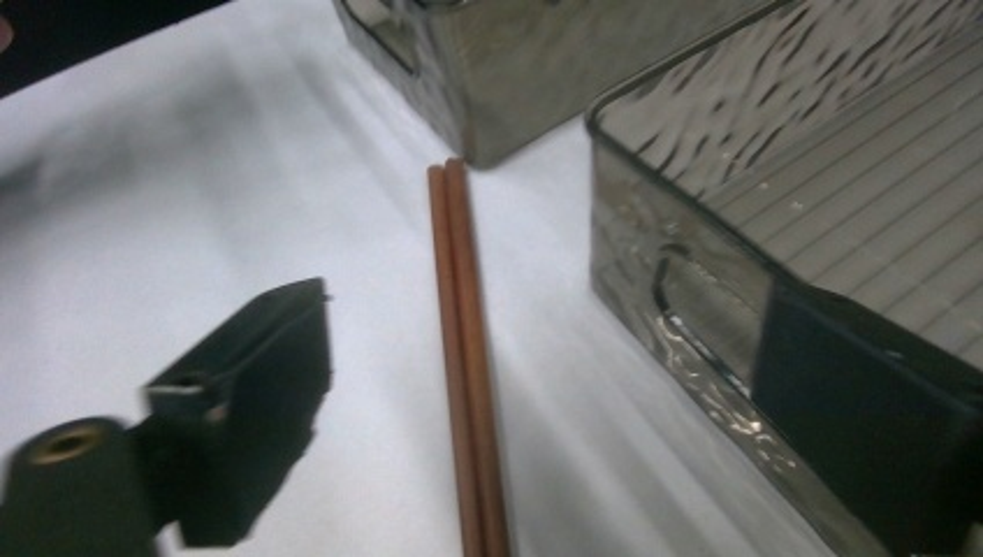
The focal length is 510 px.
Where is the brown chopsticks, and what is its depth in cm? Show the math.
Location: (457, 288)
Edges: (446, 360), (487, 356)
Size in the image = sqrt((487 - 446)^2 + (360 - 356)^2) = 41 px
Real size: about 1.4 cm
Distance = focal length * real size / size in the image = 510 * 1.4 / 41 = 17.4 cm
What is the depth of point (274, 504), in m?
0.16
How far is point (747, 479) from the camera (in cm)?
14.4
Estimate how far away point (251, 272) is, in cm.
21.5
